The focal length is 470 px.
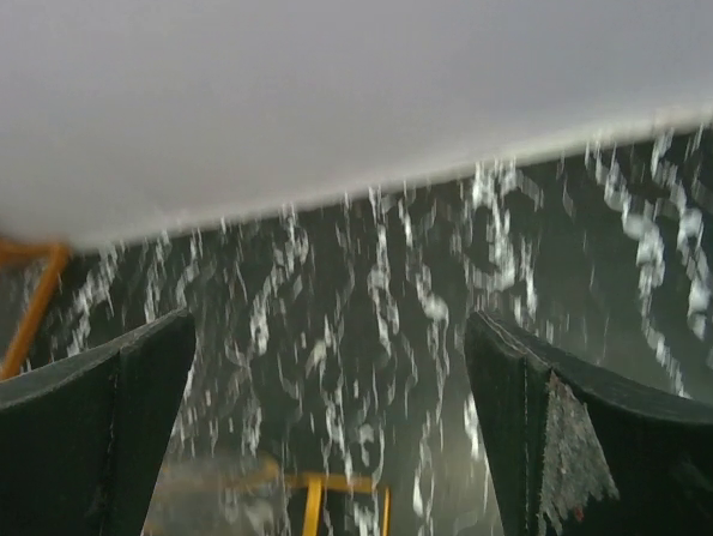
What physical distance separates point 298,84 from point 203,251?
295mm

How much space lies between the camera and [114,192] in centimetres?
66.9

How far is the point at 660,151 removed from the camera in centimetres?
50.6

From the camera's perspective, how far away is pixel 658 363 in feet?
1.373

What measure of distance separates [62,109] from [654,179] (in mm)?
666

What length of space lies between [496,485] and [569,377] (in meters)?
0.049

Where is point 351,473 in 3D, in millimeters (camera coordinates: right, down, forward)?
(-5, 204, 469)

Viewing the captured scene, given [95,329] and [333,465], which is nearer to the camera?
[333,465]

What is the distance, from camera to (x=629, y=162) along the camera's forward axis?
51.3cm

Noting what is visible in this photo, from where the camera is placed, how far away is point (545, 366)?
0.095 meters

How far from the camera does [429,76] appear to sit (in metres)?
0.486

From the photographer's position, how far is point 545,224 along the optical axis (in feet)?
1.689

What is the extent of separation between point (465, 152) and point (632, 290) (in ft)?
0.805

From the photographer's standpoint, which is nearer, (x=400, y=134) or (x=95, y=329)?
(x=400, y=134)

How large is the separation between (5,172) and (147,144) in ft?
0.746

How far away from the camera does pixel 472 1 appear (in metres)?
0.416

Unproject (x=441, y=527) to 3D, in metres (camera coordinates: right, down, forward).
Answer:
(0.076, 0.232, 0.421)

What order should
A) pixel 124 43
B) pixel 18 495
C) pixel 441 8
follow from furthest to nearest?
1. pixel 124 43
2. pixel 441 8
3. pixel 18 495

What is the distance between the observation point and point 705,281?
0.434 meters

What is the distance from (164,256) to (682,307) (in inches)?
25.59

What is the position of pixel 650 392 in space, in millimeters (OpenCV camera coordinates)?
(52, 22, 82)

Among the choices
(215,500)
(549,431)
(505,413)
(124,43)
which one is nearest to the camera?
(549,431)

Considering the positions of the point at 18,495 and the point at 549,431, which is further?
the point at 549,431
